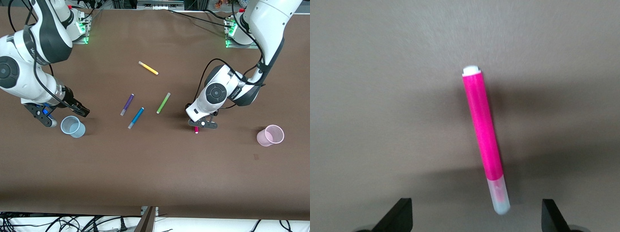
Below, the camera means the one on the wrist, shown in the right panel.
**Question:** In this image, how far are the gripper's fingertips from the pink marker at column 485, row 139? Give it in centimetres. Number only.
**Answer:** 5.1

